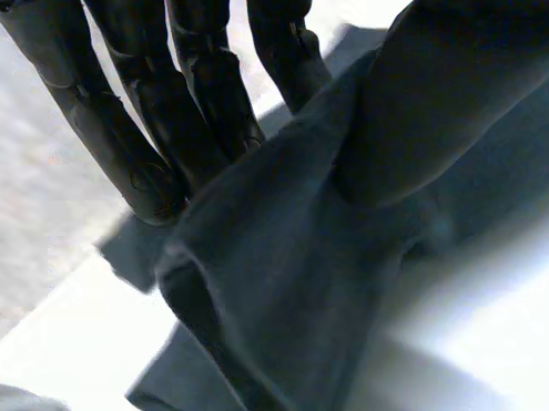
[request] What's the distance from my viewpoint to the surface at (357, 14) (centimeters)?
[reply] about 82.6 centimeters
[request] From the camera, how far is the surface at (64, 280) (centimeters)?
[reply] about 54.5 centimeters
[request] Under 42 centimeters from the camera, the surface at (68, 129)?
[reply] no
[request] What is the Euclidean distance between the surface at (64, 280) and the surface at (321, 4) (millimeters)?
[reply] about 611 millimeters
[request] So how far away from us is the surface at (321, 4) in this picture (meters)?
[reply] about 0.773 meters
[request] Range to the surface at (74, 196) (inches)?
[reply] about 22.1 inches
